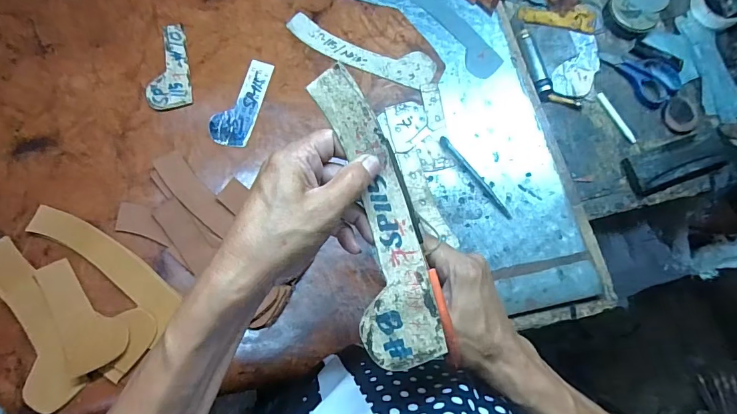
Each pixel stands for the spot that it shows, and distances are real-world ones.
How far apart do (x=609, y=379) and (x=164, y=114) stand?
1.526 m

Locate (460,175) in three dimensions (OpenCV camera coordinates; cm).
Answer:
(11.8, -4.0, 53.6)

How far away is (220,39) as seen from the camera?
54.2cm

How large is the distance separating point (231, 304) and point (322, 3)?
48.3cm

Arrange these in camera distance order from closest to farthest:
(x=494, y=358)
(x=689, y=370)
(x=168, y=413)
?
1. (x=168, y=413)
2. (x=494, y=358)
3. (x=689, y=370)

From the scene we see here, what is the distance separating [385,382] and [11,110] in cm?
53.9

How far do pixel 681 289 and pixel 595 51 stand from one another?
113.7 centimetres

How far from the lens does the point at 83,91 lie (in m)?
0.507

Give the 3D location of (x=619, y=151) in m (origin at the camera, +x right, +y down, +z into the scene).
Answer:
(0.353, -0.078, 0.595)

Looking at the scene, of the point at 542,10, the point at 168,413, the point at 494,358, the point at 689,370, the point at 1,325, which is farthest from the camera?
the point at 689,370

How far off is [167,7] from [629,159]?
0.668 metres

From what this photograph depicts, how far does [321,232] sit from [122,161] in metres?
0.363

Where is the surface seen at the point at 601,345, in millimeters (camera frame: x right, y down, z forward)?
(771, 459, 1410)

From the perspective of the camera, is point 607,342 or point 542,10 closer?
point 542,10

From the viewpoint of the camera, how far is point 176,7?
552 millimetres

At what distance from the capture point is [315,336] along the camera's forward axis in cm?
46.2

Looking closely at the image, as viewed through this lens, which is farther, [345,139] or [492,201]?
[492,201]

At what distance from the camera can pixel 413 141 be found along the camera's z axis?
0.542 m

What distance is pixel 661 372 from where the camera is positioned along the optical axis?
1364mm

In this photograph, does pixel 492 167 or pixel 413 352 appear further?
pixel 492 167

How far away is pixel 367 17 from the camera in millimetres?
583

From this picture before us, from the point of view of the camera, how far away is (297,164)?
263 mm

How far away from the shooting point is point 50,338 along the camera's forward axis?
1.413 feet
